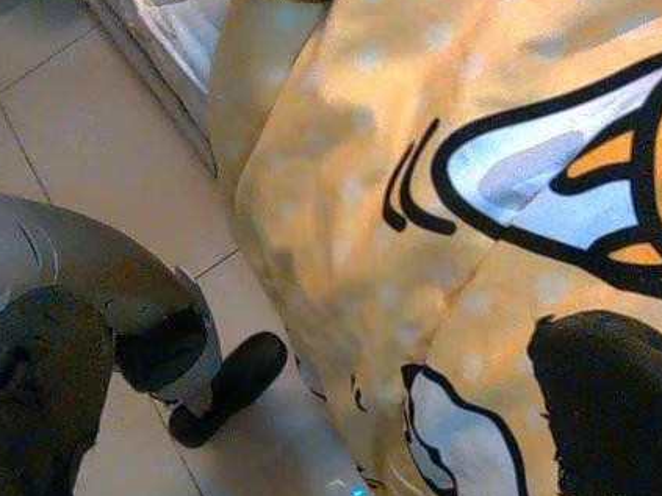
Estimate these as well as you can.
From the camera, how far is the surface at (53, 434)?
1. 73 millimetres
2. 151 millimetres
1.
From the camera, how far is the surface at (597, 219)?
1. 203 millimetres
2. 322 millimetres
1.
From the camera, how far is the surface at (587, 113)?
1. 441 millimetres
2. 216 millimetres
2.
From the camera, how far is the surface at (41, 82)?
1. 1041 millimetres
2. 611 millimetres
1.
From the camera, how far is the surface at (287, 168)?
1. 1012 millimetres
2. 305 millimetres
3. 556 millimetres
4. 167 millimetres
2.
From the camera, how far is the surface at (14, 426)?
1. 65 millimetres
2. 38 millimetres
1.
